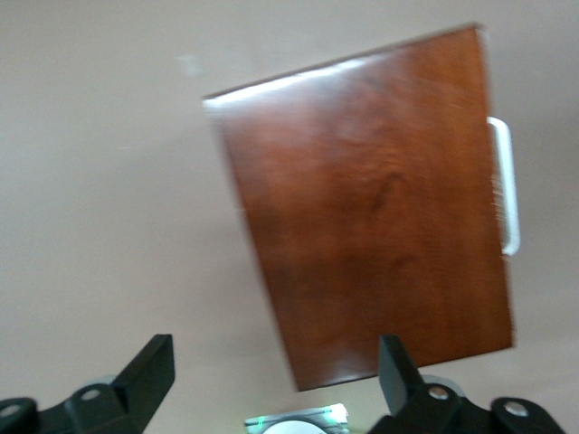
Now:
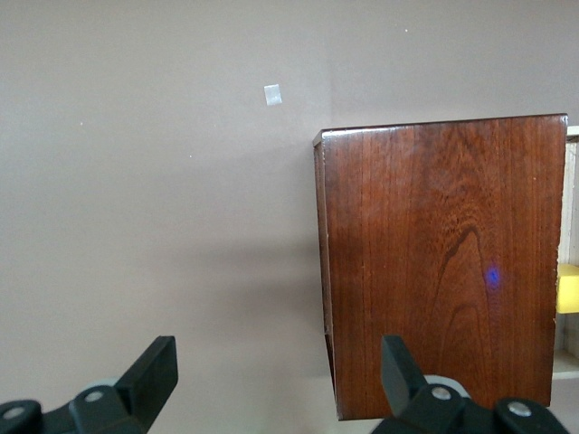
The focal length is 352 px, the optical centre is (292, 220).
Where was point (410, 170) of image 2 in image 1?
[312, 123]
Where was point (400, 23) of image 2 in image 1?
out of view
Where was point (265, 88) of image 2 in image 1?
[182, 61]
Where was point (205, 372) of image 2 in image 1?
[189, 357]
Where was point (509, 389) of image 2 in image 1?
[468, 336]
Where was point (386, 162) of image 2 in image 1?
[285, 119]
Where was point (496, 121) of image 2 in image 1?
[401, 50]
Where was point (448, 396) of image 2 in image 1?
on the gripper
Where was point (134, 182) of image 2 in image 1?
[74, 183]
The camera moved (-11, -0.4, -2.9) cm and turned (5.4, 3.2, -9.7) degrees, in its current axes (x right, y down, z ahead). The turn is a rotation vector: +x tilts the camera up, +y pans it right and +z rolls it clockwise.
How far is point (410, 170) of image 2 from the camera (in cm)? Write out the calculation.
Same point in image 1: (312, 123)
Lens distortion: small
Without the rotation = (312, 123) rotated by (-5.4, -3.2, 9.7) degrees = (305, 161)
Shift in x = 305 − 410 = -105 px
Pixels from centre = 305 − 292 = 13 px
Depth = (focal length × move right − pixels from centre × move ahead) ÷ shift = (352 × (-11) − 13 × (-2.9)) ÷ (-105) = (-3872 − (-37.7)) ÷ (-105) = -3834.3 ÷ (-105) = 36.5 cm
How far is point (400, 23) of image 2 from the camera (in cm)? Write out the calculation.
Same point in image 1: out of view, so can't triangulate
Depth by eye ≈ 53.2 cm
